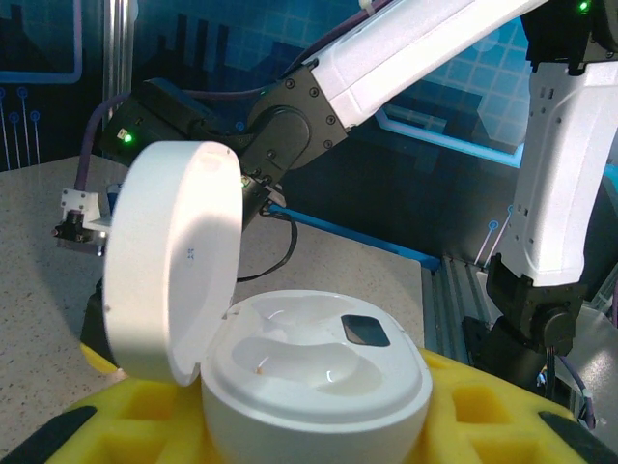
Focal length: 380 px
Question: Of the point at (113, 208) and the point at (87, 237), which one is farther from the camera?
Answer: the point at (113, 208)

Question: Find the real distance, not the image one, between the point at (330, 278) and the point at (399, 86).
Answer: 33.5 centimetres

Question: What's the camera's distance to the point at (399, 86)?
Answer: 26.8 centimetres

